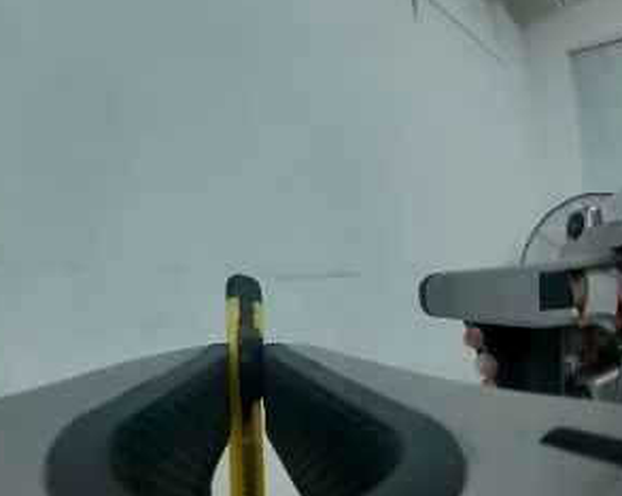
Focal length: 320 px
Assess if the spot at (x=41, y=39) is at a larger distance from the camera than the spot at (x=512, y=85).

Nope.

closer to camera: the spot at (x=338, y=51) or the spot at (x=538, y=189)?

The spot at (x=338, y=51).

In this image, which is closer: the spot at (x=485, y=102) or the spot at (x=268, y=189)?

The spot at (x=268, y=189).

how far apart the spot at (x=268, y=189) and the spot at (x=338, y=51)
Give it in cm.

46.5 cm.

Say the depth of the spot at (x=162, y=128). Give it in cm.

54.7 cm.

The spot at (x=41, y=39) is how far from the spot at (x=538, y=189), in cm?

250.4 cm.

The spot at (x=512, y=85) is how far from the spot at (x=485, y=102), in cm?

50.3 cm.

